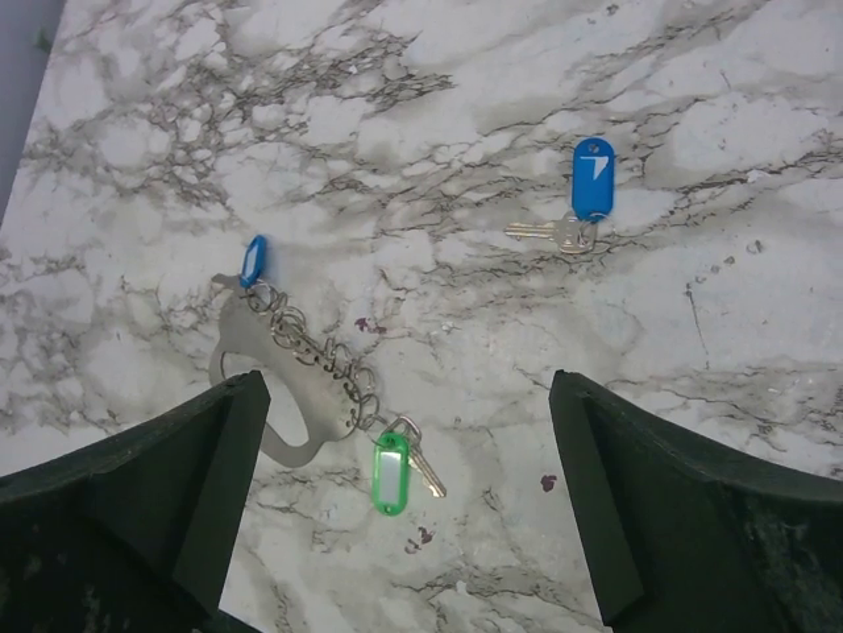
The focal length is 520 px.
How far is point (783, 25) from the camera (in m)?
0.26
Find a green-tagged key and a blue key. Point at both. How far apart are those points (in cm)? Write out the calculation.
Green-tagged key: at (390, 482), depth: about 31.0 cm
Blue key: at (593, 190), depth: about 28.3 cm
Difference in the image plane: about 20.3 cm
Depth difference = 31.0 - 28.3 = 2.7 cm
Distance = sqrt(difference in the image plane^2 + depth difference^2) = sqrt(20.3^2 + 2.7^2) = 20.5 cm
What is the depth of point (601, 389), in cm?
12.3
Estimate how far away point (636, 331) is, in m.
0.27
